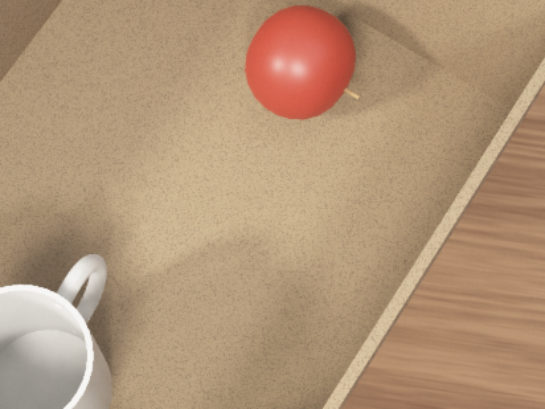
Tell me how far into the scene the mug @ [32, 363] sits, measured from the camera. I need it in millimeters. Roughly is fine. Say it as you would aloud. -> Seven hundred fifty-six millimetres
please estimate depth for the spot at pixel [279, 148]
I need it in millimeters. Roughly is fine. Say it as you would aloud. -> Eight hundred five millimetres
Give me the range from the camera to the spot at pixel [417, 52]. I need it in millimeters. Roughly is fine. Say it as you would aloud. -> Eight hundred twenty-four millimetres
How far does the camera sit from the spot at pixel [397, 278]? I need it in millimeters. Roughly is fine. Say it as you would aloud. -> Seven hundred eighty-two millimetres
